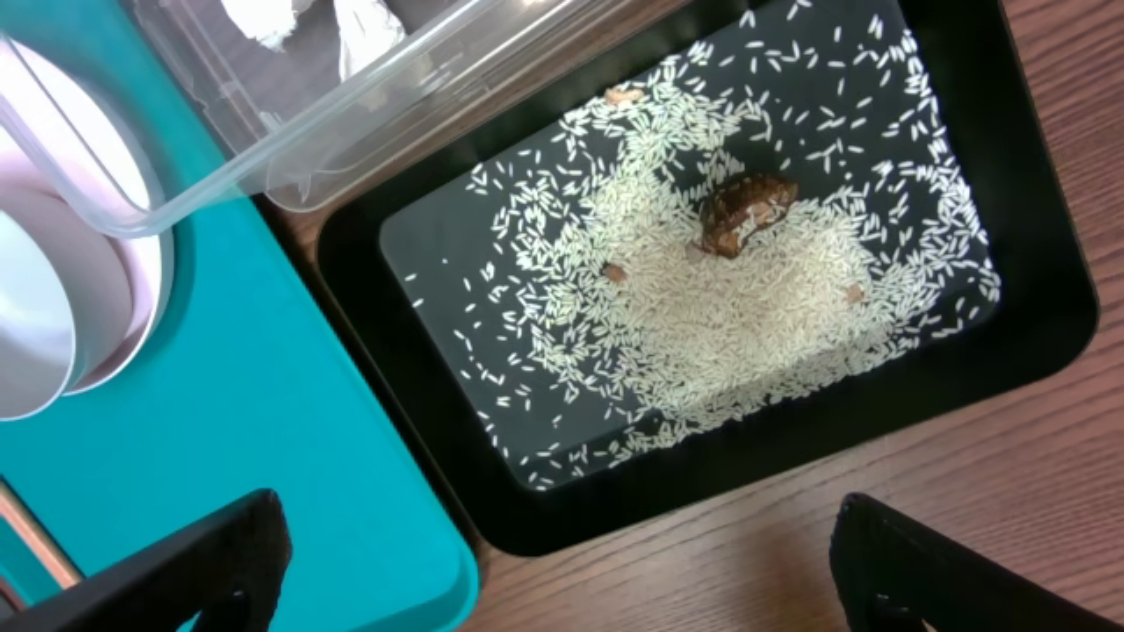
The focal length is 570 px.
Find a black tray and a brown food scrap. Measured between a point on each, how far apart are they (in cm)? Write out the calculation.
Black tray: pixel (1005, 353), depth ≈ 24.0 cm
Brown food scrap: pixel (756, 199), depth ≈ 23.1 cm
Difference in the image plane ≈ 12.7 cm
Depth difference = 24.0 - 23.1 = 0.9 cm
Distance = √(difference in the image plane² + depth difference²) = √(12.7² + 0.9²) = 12.7 cm
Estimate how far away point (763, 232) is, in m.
0.253
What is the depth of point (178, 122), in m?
0.274
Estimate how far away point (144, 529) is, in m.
0.358
